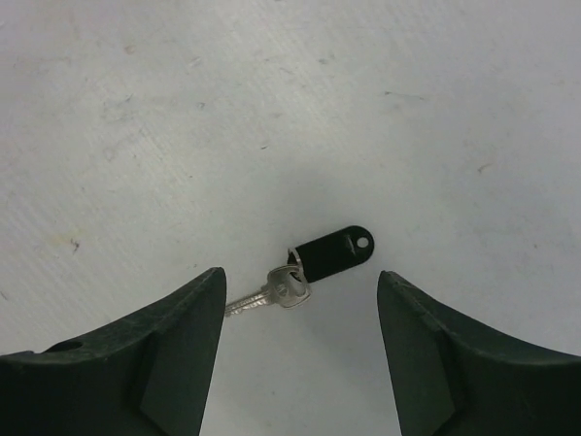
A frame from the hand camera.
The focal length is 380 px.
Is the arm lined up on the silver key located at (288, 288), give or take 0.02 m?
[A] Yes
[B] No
B
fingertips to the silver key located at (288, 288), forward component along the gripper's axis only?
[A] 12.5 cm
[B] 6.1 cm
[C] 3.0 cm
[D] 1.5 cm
C
